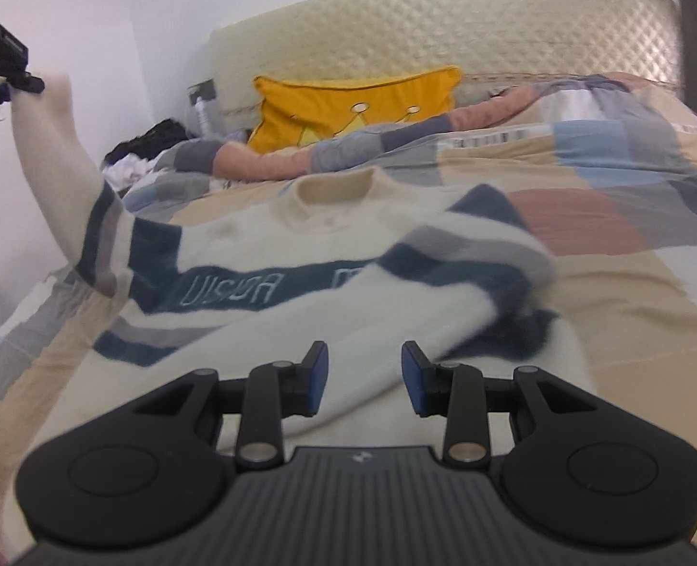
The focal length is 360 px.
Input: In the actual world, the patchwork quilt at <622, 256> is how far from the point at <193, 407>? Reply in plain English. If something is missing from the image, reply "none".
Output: The distance from the patchwork quilt at <622, 256> to the point at <193, 407> is 16.9 inches.
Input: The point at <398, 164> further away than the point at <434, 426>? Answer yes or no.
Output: yes
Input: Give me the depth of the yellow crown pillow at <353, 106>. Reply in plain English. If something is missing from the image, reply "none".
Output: The camera's distance to the yellow crown pillow at <353, 106> comes out to 37.2 inches.
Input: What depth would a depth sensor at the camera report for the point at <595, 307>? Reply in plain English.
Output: Measured from the camera, the point at <595, 307> is 10.3 inches away.
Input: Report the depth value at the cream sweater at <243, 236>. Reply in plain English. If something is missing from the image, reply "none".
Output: The cream sweater at <243, 236> sits 20.3 inches from the camera.
